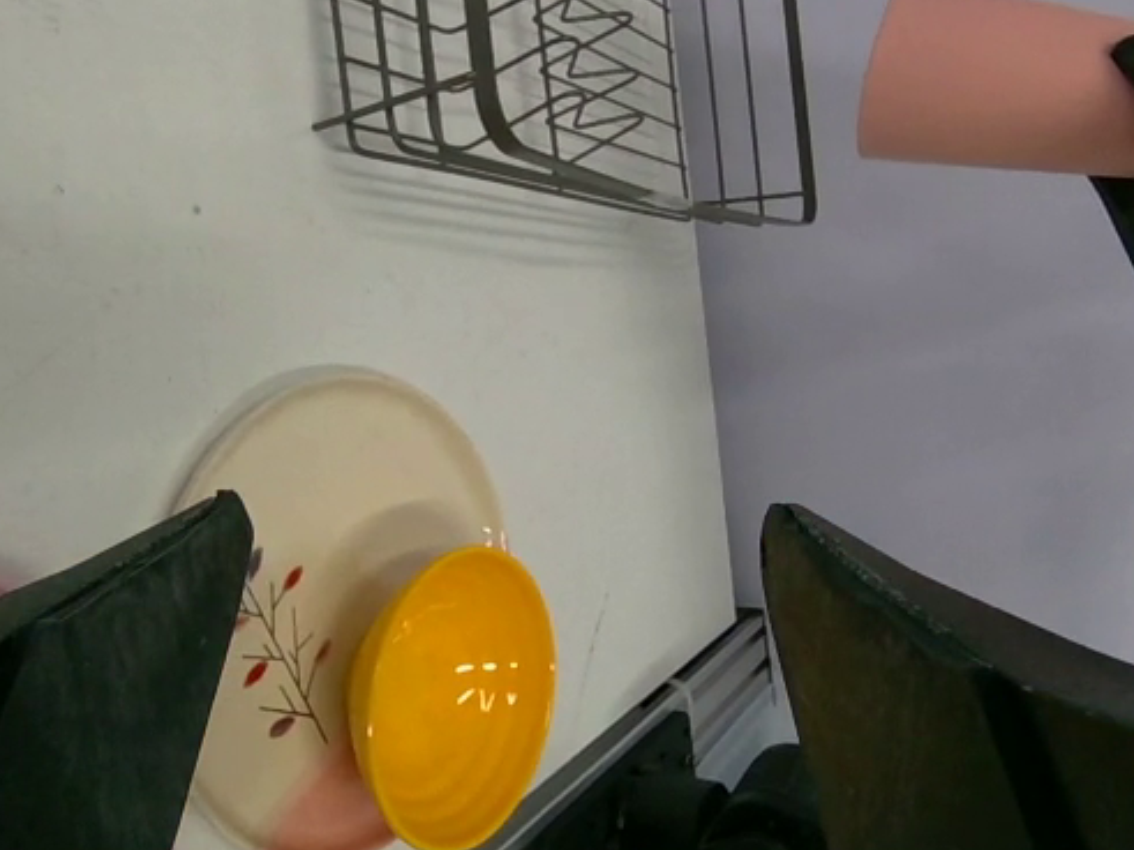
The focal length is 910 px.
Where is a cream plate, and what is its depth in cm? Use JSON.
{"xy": [359, 479], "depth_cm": 40.8}
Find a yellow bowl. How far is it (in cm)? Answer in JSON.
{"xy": [451, 694], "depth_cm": 41.4}
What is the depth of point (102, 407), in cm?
31.6
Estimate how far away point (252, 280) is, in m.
0.374
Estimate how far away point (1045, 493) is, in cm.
68.6
